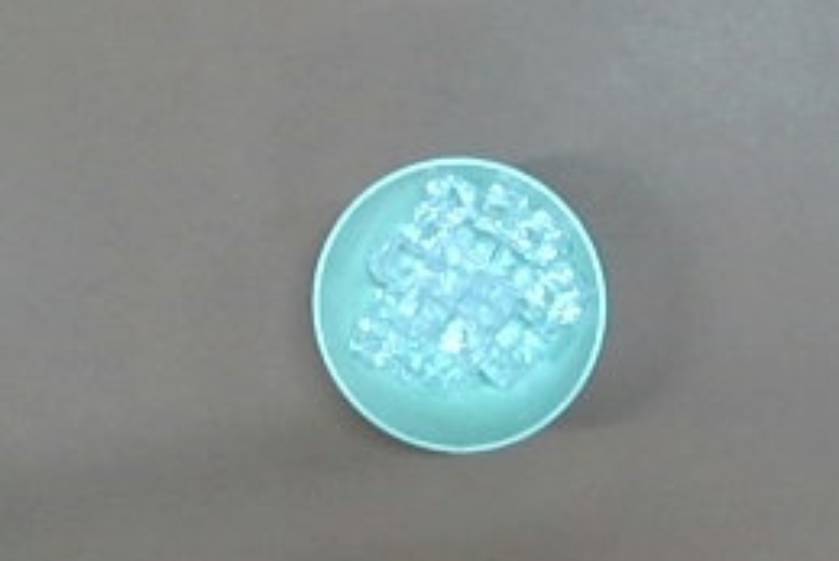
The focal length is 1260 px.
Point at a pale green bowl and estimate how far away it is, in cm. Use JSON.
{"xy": [471, 416], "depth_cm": 59.8}
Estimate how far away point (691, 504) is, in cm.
62.8
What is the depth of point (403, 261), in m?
0.593
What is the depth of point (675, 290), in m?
0.611
